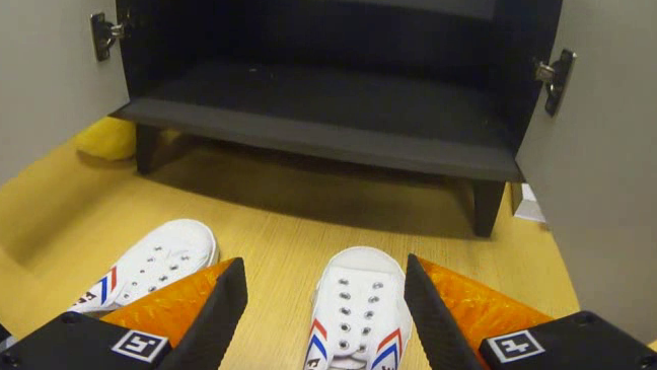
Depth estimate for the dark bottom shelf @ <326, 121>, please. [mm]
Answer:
Around 347 mm.
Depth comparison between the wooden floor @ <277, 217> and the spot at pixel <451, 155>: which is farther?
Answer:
My answer is the wooden floor @ <277, 217>.
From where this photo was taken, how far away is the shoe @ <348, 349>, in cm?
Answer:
The camera is 21.9 cm from the shoe @ <348, 349>.
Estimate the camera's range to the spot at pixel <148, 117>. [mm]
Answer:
Estimated at 327 mm.
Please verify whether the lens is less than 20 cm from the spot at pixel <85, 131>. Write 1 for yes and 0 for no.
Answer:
0
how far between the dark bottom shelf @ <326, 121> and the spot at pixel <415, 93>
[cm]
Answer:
Best guess: 16.7 cm.
